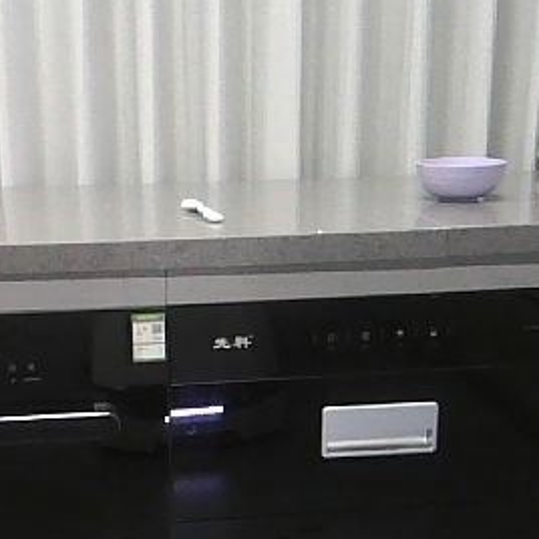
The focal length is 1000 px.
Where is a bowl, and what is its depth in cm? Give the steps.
Pixel: (457, 175)
Edge pixels: (421, 178), (499, 178)
Size in pixels = 499 - 421 = 78 px
Actual size ≈ 11.3 cm
Depth = focal length * actual size / size in pixels = 1000 * 11.3 / 78 = 144.9 cm
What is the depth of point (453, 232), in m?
1.301
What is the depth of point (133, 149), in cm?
188.4
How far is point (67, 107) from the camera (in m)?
1.841
